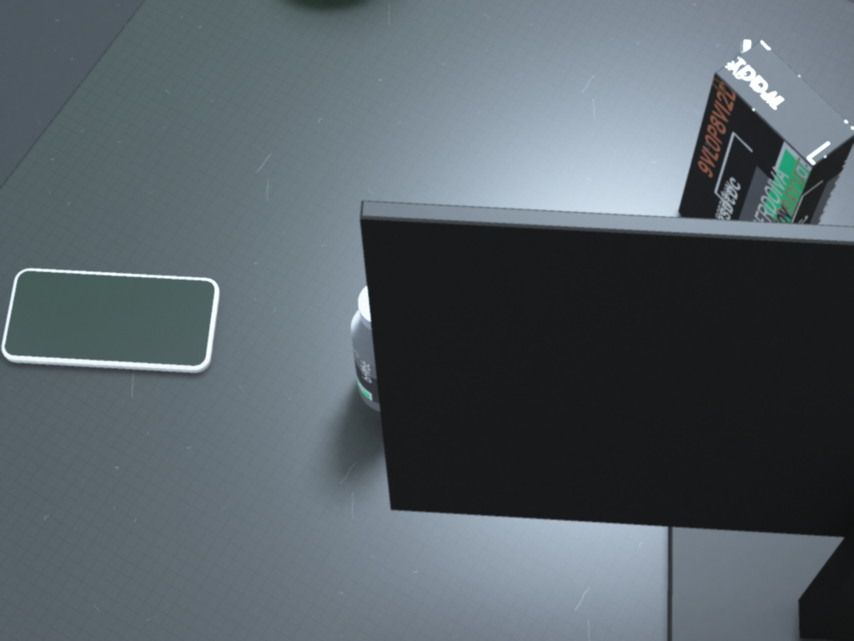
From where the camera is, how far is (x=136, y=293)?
3.745ft

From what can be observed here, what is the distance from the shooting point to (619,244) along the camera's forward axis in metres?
0.620

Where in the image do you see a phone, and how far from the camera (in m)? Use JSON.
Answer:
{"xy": [111, 320], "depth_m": 1.133}

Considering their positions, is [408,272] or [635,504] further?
[635,504]

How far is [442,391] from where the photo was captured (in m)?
0.765

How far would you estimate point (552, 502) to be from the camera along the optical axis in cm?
90.4

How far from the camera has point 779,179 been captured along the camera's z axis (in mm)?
1021

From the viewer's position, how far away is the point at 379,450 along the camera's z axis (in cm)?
109.9

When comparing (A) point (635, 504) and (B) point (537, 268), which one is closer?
(B) point (537, 268)

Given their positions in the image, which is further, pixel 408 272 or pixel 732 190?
pixel 732 190

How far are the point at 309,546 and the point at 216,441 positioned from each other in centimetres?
9.9

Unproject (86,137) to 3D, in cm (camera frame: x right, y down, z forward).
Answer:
(-25.3, -13.6, 120.5)

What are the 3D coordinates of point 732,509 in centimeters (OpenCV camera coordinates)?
(16.8, 10.4, 89.3)

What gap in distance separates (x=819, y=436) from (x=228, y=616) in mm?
437

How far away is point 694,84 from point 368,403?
35.3 cm

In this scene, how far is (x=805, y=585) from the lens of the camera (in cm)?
104.5

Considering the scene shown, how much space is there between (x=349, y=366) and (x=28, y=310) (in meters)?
0.229

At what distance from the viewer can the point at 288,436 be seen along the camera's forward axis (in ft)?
3.621
